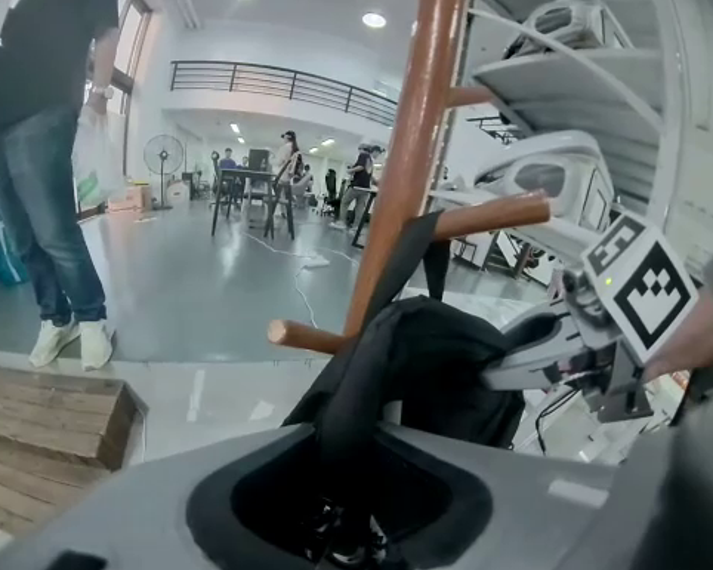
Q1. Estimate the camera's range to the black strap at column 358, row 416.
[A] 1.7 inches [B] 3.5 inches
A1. [B]

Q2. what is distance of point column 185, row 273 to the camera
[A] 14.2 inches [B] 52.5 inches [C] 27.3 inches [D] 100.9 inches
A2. [B]

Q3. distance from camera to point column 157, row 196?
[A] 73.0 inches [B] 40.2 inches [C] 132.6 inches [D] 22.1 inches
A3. [C]

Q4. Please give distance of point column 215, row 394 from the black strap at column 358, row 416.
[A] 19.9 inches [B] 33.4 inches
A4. [B]

